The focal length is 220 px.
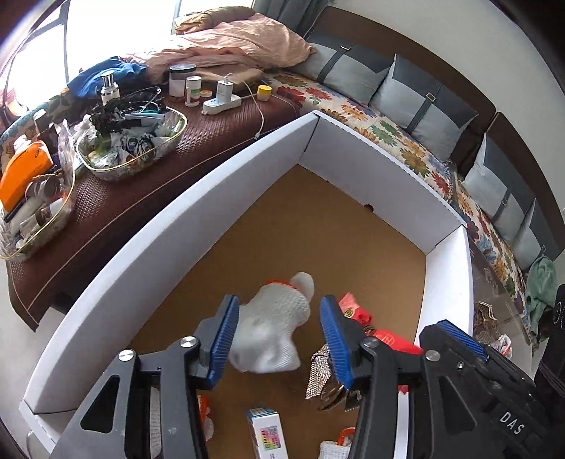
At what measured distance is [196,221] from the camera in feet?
0.558

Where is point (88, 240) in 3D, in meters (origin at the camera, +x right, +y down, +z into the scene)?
(-0.330, -0.010, 0.277)

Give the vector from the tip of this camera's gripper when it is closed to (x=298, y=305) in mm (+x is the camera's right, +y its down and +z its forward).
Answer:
(20, 18, 57)

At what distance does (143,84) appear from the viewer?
0.469m

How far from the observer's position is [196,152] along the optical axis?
434 millimetres

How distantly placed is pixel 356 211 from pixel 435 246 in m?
0.166

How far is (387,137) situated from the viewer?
30.29 inches

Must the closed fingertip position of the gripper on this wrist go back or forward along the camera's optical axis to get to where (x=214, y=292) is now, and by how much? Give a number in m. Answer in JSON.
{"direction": "forward", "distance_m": 0.086}

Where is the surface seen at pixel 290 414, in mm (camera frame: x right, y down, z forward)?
(14, 169, 170)

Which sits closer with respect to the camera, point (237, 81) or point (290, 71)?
point (237, 81)

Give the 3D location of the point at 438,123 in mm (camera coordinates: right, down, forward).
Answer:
(875, -664, 792)

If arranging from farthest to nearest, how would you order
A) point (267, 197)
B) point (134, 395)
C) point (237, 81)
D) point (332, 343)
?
point (237, 81), point (267, 197), point (332, 343), point (134, 395)

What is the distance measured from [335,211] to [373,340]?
26.7cm

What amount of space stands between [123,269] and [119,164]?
30.3 cm

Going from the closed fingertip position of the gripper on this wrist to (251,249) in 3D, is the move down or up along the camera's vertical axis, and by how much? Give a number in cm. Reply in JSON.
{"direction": "up", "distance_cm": 3.1}

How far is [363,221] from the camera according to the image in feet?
1.082

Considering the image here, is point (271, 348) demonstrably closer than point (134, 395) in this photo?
No

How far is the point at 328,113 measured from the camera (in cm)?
74.7

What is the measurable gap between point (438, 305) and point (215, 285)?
0.969ft

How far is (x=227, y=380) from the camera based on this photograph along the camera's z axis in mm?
176

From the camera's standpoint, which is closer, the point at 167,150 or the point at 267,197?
the point at 267,197

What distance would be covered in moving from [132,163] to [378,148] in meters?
0.410

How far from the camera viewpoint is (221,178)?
0.167 meters

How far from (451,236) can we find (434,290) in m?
0.098

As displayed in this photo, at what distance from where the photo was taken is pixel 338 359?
0.260ft

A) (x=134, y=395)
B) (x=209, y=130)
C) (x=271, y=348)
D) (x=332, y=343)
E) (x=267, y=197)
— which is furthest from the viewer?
(x=209, y=130)

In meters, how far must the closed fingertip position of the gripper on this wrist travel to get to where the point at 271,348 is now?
0.058
